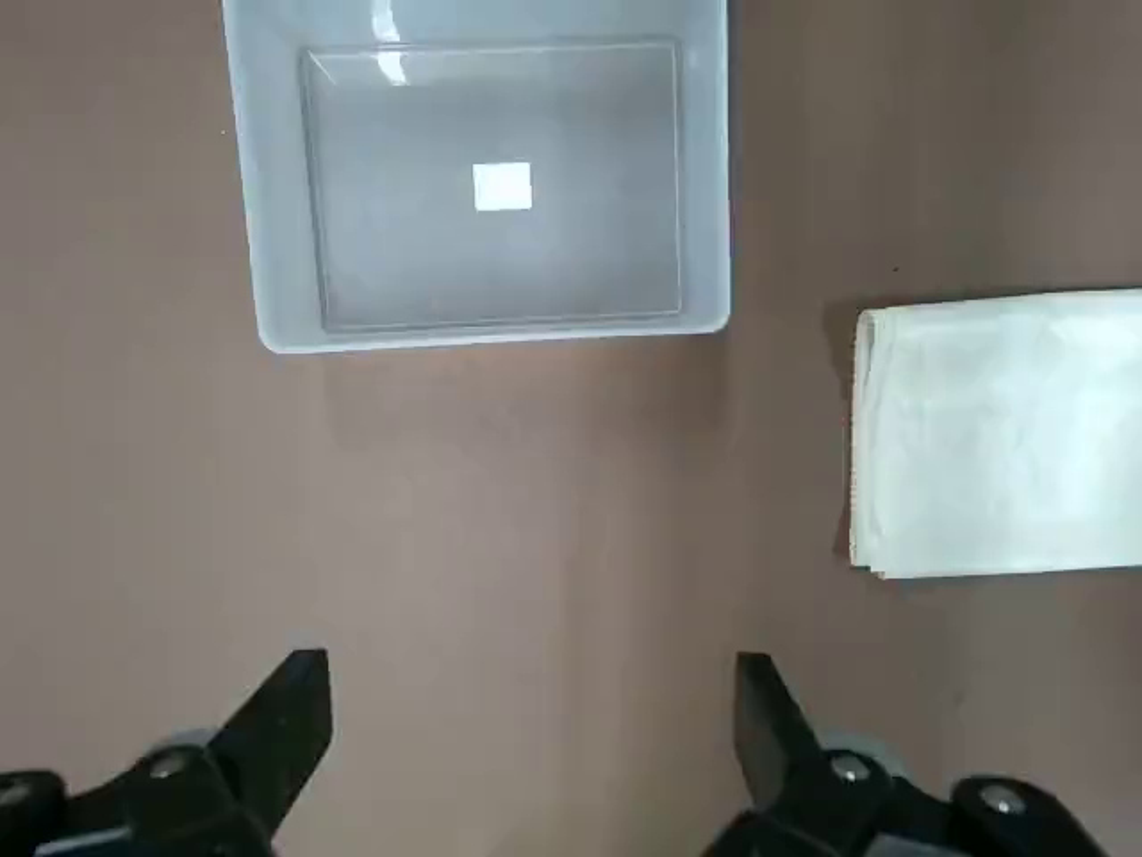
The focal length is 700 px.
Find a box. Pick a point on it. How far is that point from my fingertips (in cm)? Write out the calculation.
Where the fingertips would meet: at (537, 663), depth: about 15.6 cm
Box: at (484, 320), depth: about 57.2 cm
Ahead = object depth - fingertip depth = 57.2 - 15.6 = 41.6 cm
Right of the fingertips: about -6.6 cm
Down from the fingertips: about -14.8 cm
Straight-line distance = sqrt(ahead^2 + right^2 + down^2) = sqrt(41.6^2 + (-6.6)^2 + (-14.8)^2) = 44.6 cm
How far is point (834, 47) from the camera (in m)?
0.544
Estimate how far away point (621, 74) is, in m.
0.545
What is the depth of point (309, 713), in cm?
13.3
